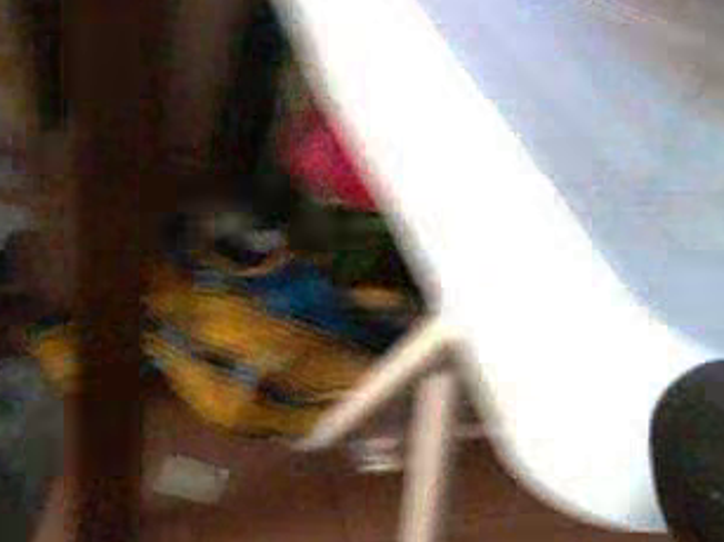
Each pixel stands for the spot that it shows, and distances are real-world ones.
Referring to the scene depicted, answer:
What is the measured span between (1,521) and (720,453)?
2.57 inches

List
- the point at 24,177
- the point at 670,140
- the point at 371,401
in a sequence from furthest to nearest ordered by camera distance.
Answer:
1. the point at 24,177
2. the point at 371,401
3. the point at 670,140

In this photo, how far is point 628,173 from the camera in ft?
0.67

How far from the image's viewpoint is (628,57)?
254 mm

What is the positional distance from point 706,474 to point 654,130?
14.5cm

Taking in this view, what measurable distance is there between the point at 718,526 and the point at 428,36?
0.607 feet

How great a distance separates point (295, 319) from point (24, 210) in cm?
27.5

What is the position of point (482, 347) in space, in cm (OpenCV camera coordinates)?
(2.7, 1.7, 21.5)

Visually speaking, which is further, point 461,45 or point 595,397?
point 461,45

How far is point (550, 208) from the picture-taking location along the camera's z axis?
7.67 inches

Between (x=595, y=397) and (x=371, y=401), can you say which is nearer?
(x=595, y=397)

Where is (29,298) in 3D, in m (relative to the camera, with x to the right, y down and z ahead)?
(-0.331, 0.027, 0.936)

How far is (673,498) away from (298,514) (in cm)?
92.6

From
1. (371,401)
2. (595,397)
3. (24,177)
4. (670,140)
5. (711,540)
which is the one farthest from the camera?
(24,177)

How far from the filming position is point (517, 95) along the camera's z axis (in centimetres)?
22.7

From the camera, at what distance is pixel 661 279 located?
6.93 inches

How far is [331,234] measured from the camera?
99.1 centimetres

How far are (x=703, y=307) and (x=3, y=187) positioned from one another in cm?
84.0

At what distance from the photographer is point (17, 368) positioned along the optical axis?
0.09 metres

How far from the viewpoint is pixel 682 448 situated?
96mm

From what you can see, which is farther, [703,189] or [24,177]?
[24,177]

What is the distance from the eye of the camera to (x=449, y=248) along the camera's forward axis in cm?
23.2

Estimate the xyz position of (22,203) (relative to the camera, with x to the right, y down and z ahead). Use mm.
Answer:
(-321, -64, 896)
